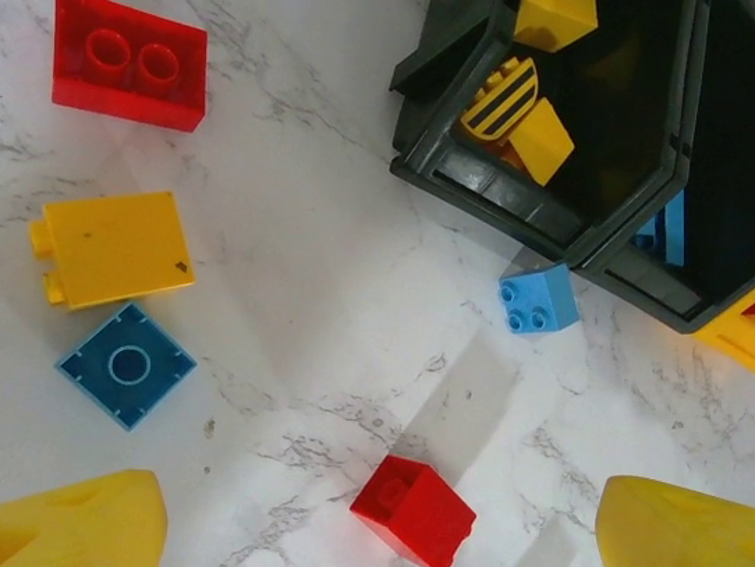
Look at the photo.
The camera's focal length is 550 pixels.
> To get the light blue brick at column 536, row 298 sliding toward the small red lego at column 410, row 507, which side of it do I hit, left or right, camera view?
Right.
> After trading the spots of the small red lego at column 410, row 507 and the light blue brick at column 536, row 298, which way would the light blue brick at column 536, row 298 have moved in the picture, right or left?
Left.
